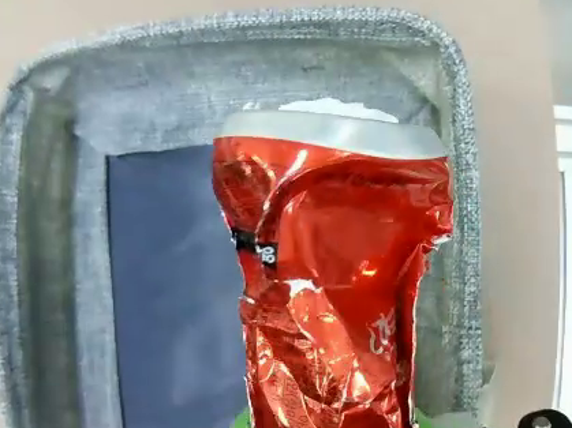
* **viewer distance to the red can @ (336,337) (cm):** 10.5
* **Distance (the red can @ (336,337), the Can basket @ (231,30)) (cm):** 15.0
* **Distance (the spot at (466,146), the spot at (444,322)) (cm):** 10.4
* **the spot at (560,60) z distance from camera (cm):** 104.6
